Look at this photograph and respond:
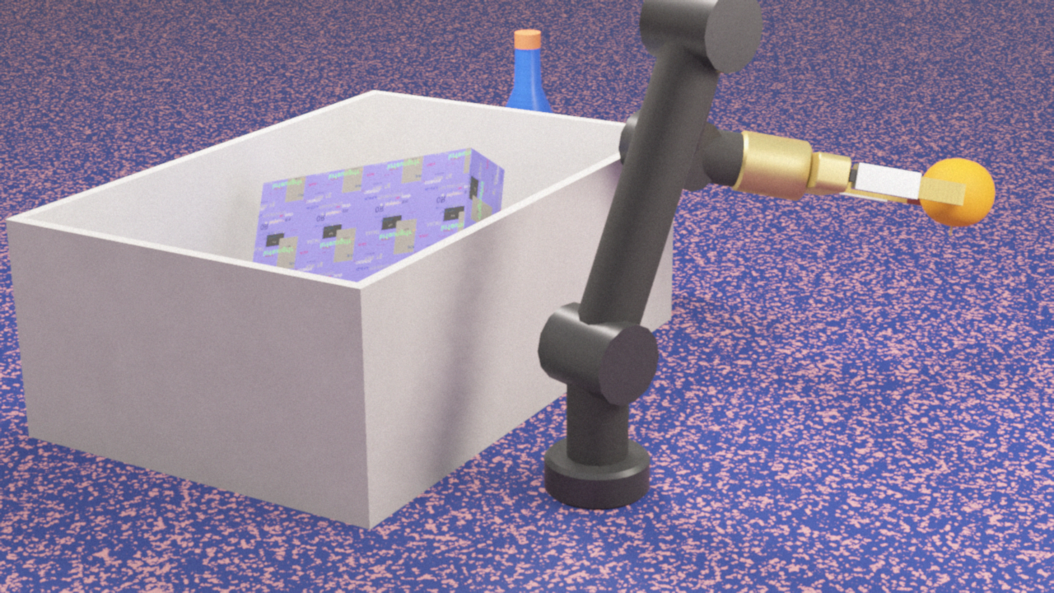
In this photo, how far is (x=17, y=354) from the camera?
1.933m

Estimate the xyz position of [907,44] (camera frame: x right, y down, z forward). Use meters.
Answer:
(0.739, -0.488, 3.461)

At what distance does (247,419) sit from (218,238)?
0.390 meters

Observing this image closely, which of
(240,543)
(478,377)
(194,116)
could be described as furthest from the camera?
(194,116)

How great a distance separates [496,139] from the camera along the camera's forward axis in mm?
2062

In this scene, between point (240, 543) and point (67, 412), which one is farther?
point (67, 412)

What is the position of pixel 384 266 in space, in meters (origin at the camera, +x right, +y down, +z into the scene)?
(-0.142, -0.030, 1.782)

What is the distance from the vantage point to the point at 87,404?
5.486 ft

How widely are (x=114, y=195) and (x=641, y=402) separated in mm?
563

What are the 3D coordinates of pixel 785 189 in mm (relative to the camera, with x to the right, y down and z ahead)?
(263, -109, 1820)

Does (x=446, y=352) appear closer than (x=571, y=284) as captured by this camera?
Yes

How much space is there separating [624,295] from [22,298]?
1.883 feet

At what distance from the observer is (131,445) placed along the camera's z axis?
1.658 m

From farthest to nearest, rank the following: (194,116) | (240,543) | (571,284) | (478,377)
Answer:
(194,116) > (571,284) > (478,377) > (240,543)

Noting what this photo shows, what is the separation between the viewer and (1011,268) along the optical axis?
7.185 feet

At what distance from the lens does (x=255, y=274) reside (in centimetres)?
151.8

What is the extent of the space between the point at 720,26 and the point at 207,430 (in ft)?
1.894

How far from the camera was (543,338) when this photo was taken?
1.568 metres

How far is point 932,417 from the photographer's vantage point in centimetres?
175.9

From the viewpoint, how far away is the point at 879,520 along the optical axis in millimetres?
1549

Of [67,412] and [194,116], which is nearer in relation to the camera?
[67,412]

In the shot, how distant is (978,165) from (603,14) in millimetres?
2010

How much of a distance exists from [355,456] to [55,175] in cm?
125.7
